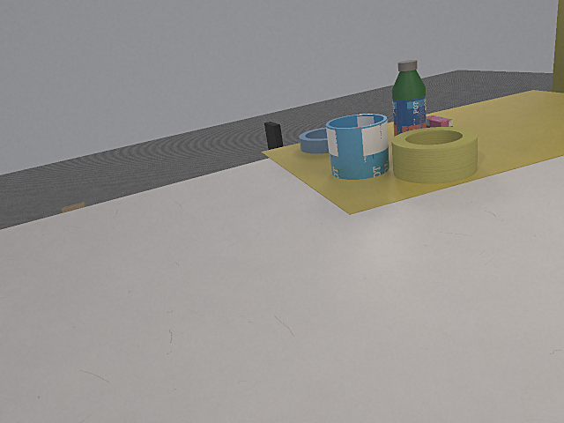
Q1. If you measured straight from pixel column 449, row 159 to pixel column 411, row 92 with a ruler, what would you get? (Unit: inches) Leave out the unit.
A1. 7

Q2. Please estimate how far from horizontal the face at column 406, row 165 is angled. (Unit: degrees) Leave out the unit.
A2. 90

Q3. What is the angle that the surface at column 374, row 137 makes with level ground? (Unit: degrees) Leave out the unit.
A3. 90

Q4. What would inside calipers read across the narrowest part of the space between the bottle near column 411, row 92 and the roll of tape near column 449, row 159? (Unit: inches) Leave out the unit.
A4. 2

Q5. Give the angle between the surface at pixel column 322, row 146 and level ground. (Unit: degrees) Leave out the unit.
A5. 90

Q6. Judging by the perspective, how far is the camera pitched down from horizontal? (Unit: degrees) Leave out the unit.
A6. 22

